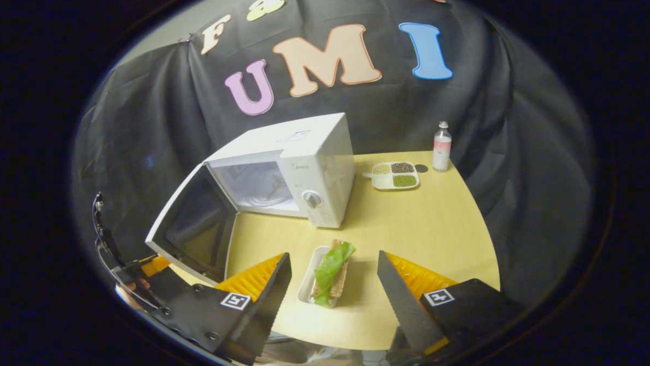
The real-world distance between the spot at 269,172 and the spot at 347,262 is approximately 23 inches.
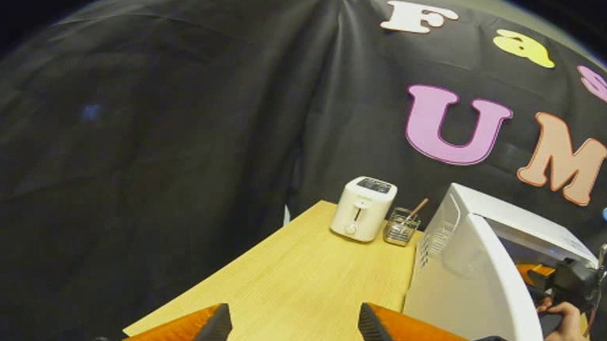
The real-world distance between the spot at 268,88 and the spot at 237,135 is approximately 7 inches.
